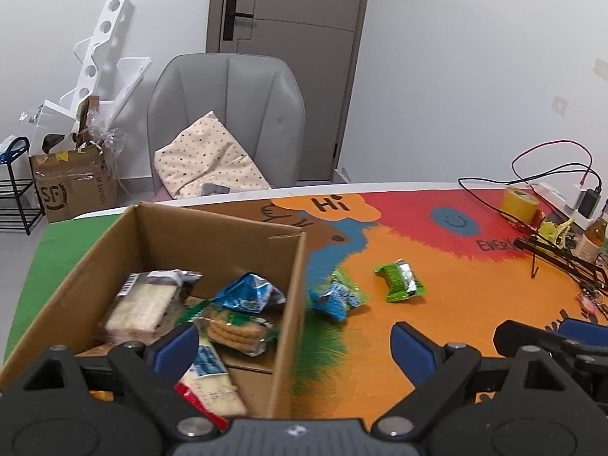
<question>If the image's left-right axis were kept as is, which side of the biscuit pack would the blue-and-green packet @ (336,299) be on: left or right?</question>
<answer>Right.</answer>
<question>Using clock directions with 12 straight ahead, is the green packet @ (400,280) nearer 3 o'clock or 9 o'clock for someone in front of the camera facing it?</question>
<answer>9 o'clock.</answer>
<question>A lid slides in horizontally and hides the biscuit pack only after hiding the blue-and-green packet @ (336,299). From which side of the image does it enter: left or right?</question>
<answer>Right.</answer>
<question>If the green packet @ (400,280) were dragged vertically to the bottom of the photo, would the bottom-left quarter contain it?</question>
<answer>No.</answer>
